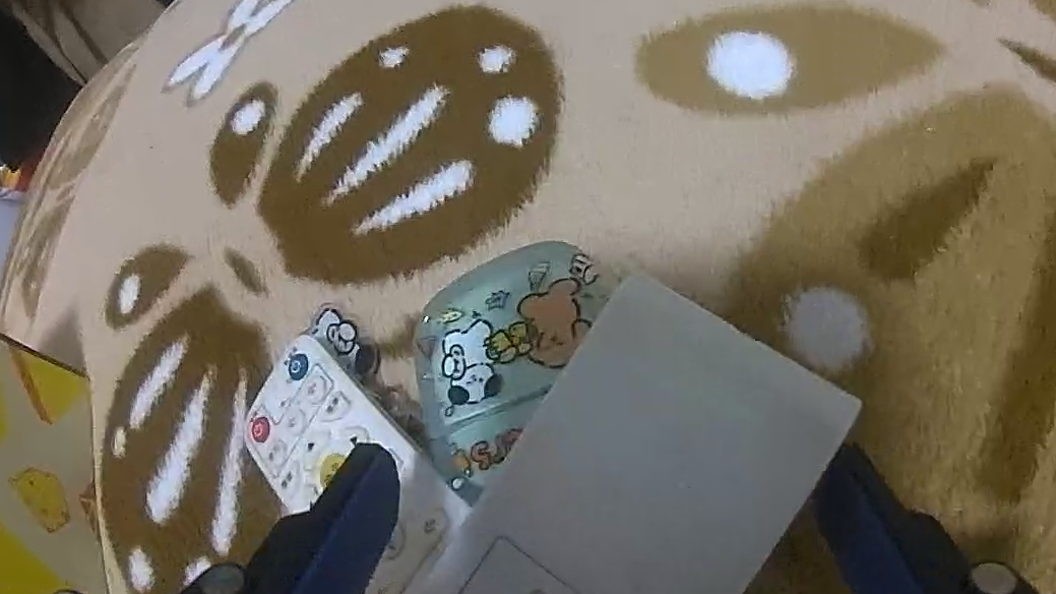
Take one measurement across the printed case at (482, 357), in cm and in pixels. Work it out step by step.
True span ≈ 5.6 cm
Opposite edges: (427, 445), (556, 241)
Span in the image = √((556 − 427)² + (445 − 241)²) = 241 px
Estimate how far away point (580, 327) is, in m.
0.130
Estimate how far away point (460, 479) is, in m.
0.132
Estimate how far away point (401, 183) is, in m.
0.194
